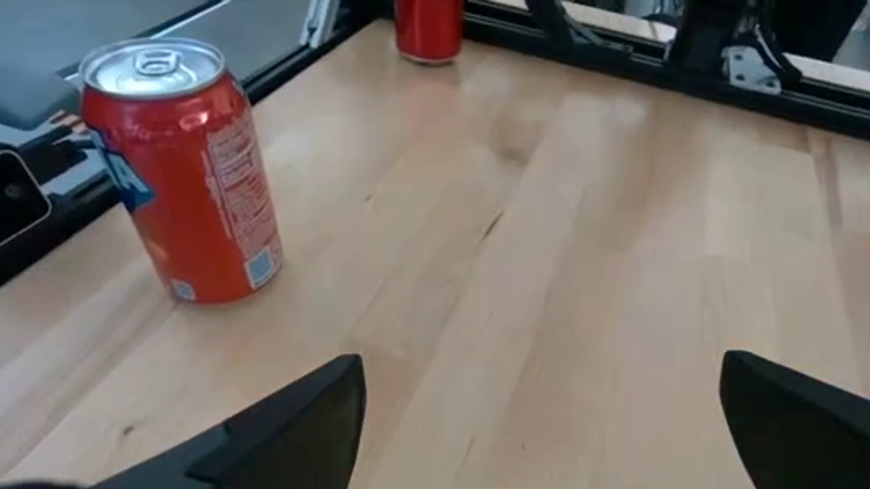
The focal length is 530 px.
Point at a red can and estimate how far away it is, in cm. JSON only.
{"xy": [184, 171], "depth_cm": 22.0}
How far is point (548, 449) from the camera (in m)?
0.251
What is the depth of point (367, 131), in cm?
41.9
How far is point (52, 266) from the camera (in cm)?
29.1
